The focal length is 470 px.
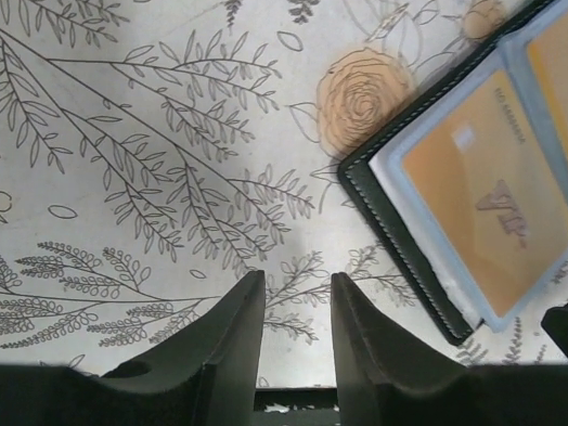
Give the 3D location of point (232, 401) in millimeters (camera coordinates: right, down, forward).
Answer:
(-9, 32, 78)

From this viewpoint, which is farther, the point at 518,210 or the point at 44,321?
the point at 518,210

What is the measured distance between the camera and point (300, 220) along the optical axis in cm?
17.0

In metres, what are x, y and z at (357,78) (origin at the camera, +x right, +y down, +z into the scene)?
(0.026, -0.047, 0.163)

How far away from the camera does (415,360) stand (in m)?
0.078

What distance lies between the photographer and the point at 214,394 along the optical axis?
0.063 meters

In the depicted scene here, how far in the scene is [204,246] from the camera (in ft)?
0.530

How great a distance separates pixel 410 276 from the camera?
0.182m

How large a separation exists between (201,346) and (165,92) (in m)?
0.088

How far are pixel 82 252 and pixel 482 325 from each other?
0.565ft

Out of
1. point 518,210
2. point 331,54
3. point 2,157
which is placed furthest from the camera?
point 518,210

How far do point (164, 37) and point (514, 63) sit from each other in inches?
4.79

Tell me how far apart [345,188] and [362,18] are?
0.191 ft

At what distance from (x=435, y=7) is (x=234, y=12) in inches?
2.86

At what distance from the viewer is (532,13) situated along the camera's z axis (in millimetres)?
171

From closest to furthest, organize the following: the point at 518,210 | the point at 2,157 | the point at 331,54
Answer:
the point at 2,157 < the point at 331,54 < the point at 518,210

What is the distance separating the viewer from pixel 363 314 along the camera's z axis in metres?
0.103

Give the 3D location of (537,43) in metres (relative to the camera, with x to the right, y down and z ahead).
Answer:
(0.092, -0.061, 0.165)

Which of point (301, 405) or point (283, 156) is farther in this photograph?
point (301, 405)

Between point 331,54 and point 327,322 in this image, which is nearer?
point 331,54

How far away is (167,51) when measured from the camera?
143 millimetres

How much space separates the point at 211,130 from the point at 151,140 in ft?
0.063

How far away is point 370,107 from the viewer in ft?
0.548
